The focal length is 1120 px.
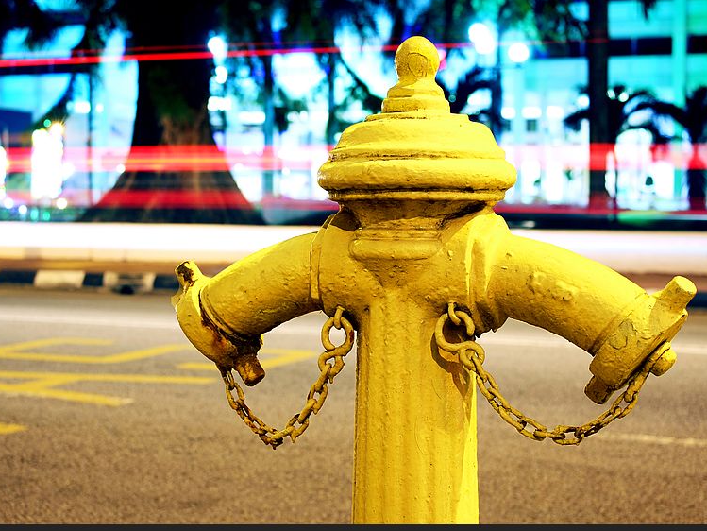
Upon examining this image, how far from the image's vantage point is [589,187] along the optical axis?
23.4 metres

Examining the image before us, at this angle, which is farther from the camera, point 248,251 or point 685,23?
point 685,23

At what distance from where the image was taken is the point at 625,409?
220cm

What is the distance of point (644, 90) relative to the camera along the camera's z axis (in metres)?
33.1

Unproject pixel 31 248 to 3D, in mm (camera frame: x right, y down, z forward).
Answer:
(-4510, -231, 15703)

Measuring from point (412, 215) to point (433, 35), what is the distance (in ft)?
66.6

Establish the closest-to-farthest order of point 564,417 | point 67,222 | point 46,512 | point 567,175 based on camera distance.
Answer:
point 46,512 → point 564,417 → point 67,222 → point 567,175

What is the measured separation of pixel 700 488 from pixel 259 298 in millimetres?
3008

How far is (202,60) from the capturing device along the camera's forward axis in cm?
2038

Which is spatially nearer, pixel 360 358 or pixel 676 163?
pixel 360 358

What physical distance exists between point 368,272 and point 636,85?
2128 inches

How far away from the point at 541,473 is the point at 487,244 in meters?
3.01

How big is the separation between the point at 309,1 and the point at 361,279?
687 inches

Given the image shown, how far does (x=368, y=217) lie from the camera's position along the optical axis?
7.43ft

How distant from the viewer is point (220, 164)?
66.0 feet

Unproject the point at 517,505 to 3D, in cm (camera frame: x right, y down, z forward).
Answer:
(66, 97, 453)

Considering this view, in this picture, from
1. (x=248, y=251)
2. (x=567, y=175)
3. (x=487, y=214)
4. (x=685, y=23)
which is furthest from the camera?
(x=685, y=23)

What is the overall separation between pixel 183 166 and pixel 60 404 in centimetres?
1412

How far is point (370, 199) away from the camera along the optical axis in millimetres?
2223

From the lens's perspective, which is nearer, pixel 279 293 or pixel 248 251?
pixel 279 293

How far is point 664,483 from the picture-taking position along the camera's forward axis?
15.9ft

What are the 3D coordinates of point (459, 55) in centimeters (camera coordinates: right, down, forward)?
(220, -436, 2339)
